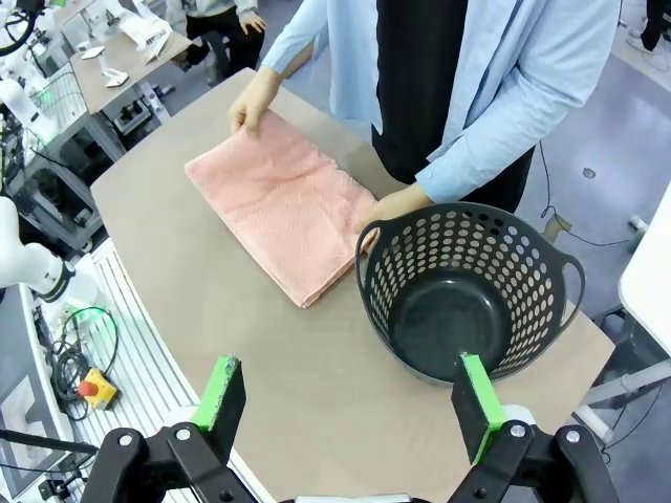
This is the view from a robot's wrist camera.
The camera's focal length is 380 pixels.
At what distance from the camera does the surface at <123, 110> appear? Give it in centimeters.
Maybe 240.1 cm.
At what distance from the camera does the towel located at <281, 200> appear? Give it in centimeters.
Maybe 73.9 cm.
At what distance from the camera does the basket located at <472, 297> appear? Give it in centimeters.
Maybe 60.8 cm.
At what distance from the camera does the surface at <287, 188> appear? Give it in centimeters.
Maybe 74.9 cm.
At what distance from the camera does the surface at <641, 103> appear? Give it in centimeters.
Maybe 190.6 cm.
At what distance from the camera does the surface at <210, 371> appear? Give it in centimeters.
Maybe 63.3 cm.
